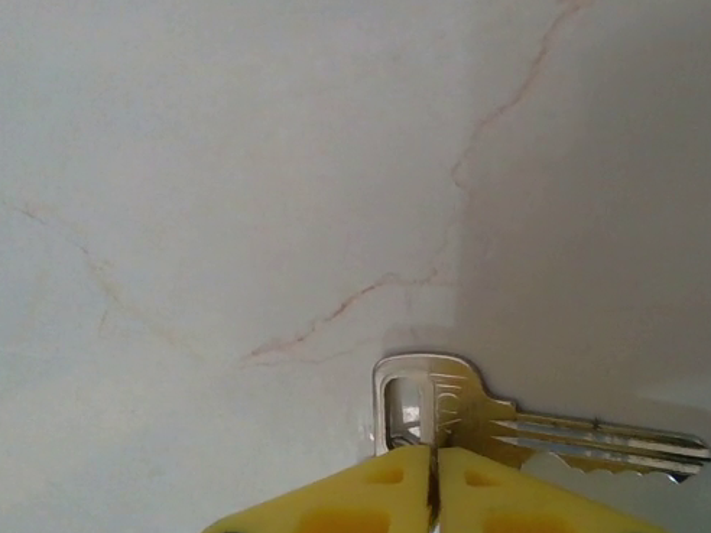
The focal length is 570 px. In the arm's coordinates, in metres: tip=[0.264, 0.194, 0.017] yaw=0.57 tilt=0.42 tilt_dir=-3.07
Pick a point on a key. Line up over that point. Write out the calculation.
Key: at (434, 400)
Spot straight below the gripper: (448, 457)
Gap right in the image ~ -0.002 m
Gap up in the image ~ 0.011 m
Image right, in the arm's axes = (cos(yaw), sin(yaw)) = (cos(0.57), sin(0.57)) = (0.842, 0.540)
Image up, in the arm's axes = (-sin(yaw), cos(yaw)) = (-0.540, 0.842)
Move = gap right * image right + gap up * image up = -0.002 * (0.842, 0.540) + 0.011 * (-0.540, 0.842) = (-0.008, 0.008) m
Goal = tip + move = (0.264, 0.194) + (-0.008, 0.008) = (0.256, 0.202) m
Length of the move = sqrt((-0.008)**2 + 0.008**2) = 0.011 m
Lined up already (within 0.02 m)? 0.011 < 0.02, so yes
